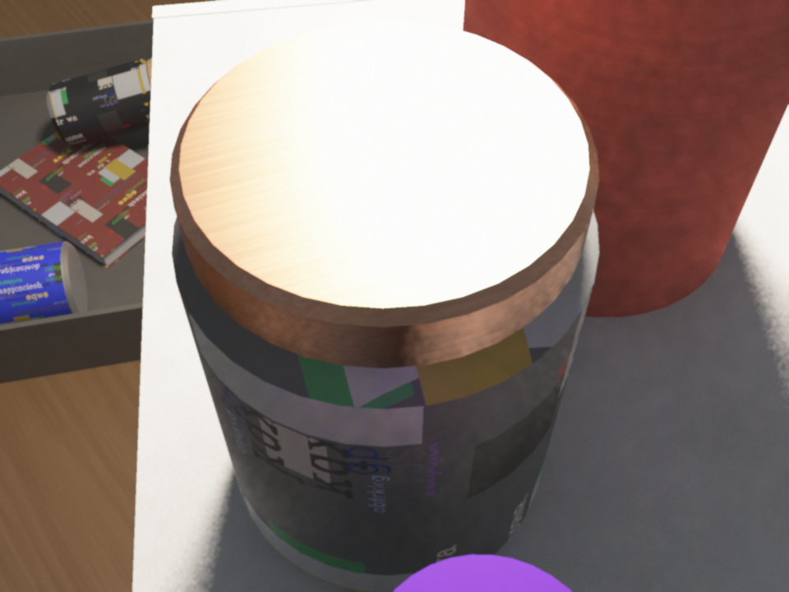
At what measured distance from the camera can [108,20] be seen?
113.5cm

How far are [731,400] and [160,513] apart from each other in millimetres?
154

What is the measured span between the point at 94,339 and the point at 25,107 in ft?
1.25

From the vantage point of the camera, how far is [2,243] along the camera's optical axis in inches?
35.82

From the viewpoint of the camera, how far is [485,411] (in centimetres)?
15.3

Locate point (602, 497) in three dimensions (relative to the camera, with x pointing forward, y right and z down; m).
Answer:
(0.232, 0.053, 0.051)

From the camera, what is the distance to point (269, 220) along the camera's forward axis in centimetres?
14.3

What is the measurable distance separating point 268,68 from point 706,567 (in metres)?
0.15

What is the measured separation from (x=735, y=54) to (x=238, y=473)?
140 mm

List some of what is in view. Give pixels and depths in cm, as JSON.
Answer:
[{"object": "book", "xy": [83, 194], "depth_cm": 92.7}]

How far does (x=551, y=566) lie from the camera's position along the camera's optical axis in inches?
8.73

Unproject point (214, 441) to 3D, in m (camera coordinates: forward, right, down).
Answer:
(0.242, -0.048, 0.039)

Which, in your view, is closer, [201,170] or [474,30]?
[201,170]

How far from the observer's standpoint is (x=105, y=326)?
0.78 m

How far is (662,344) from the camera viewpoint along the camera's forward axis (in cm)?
26.1

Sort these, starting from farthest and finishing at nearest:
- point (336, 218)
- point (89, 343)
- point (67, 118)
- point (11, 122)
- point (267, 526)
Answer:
1. point (11, 122)
2. point (67, 118)
3. point (89, 343)
4. point (267, 526)
5. point (336, 218)

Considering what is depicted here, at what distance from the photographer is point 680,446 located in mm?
241

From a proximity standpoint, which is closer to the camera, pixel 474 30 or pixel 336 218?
pixel 336 218
